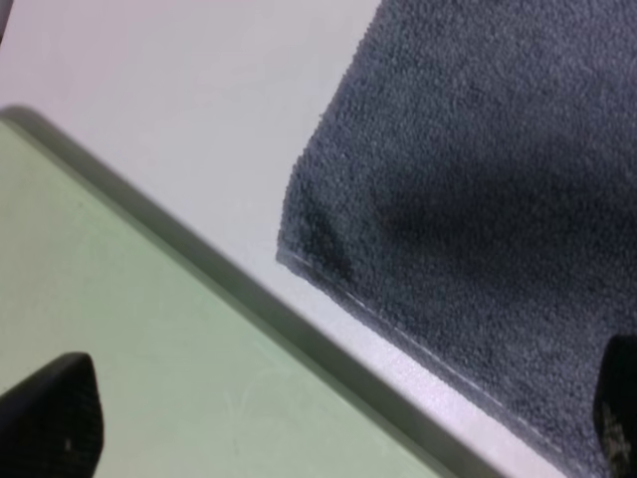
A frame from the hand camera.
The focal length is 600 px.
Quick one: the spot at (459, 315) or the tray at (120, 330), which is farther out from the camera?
The tray at (120, 330).
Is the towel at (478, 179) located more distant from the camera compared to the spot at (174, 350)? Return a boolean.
False
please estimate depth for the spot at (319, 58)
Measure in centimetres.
Around 21.4 cm.
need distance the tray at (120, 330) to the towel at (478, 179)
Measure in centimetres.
Around 17.1 cm.
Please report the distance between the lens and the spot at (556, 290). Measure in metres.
Around 0.174 m.
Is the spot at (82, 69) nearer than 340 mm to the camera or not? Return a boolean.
True
